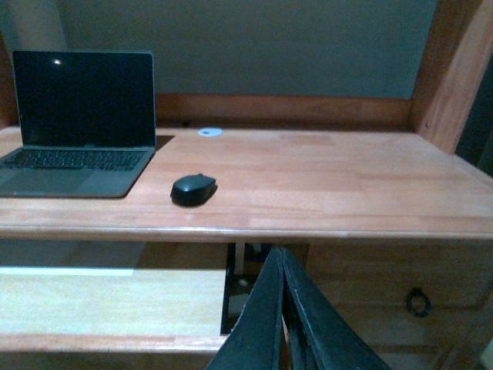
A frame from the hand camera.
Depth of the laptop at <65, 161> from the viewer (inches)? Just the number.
24

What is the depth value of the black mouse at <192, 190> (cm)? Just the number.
48

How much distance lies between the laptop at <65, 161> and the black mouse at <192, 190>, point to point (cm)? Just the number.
32

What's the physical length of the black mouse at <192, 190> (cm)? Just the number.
8

